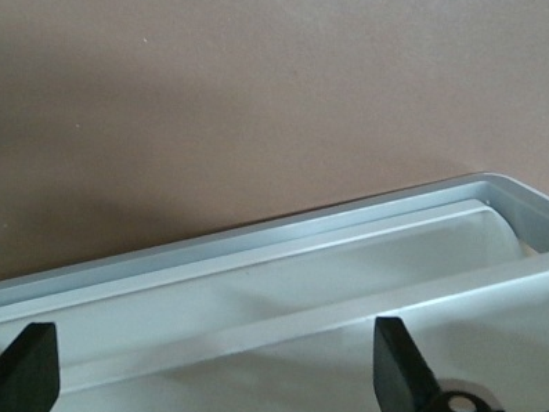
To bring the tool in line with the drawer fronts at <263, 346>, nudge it right.
